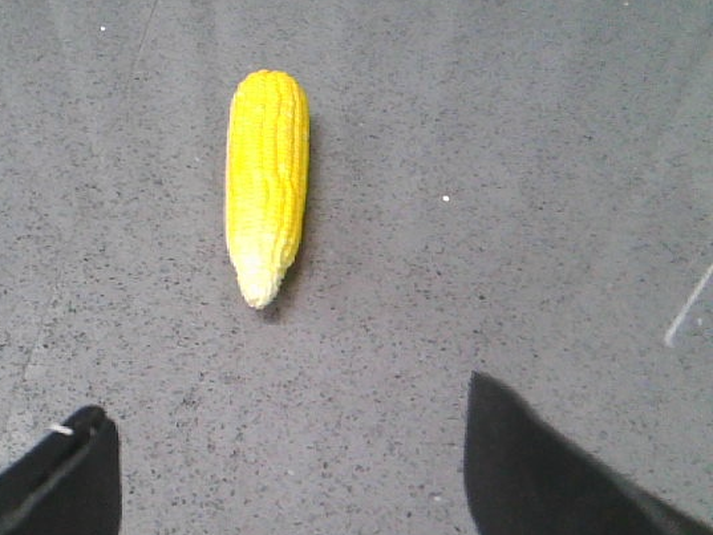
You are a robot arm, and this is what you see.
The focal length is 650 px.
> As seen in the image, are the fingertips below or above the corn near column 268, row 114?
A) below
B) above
A
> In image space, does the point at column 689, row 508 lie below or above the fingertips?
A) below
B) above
A
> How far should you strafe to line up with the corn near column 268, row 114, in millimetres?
15 mm left
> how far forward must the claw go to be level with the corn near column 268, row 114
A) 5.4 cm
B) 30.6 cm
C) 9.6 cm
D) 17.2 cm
B
